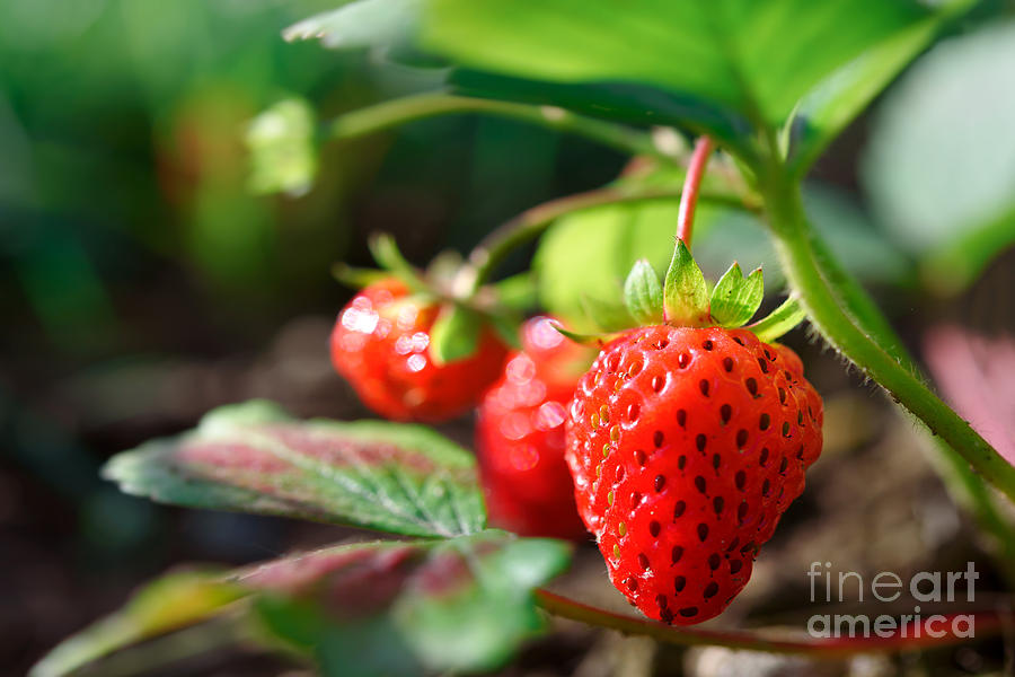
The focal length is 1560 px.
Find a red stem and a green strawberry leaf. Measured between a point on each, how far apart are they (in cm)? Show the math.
Red stem: pixel (693, 188), depth: about 17.6 cm
Green strawberry leaf: pixel (310, 472), depth: about 18.8 cm
Gap in the image plane: about 5.5 cm
Depth gap = 18.8 - 17.6 = 1.2 cm
Straight-line distance = sqrt(gap in the image plane^2 + depth gap^2) = sqrt(5.5^2 + 1.2^2) = 5.6 cm
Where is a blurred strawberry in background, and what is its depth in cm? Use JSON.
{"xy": [532, 434], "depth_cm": 23.8}
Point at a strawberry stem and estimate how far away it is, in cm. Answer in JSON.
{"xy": [556, 211], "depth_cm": 20.5}
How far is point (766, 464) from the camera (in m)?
0.158
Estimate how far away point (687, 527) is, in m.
0.157
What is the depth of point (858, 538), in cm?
27.3
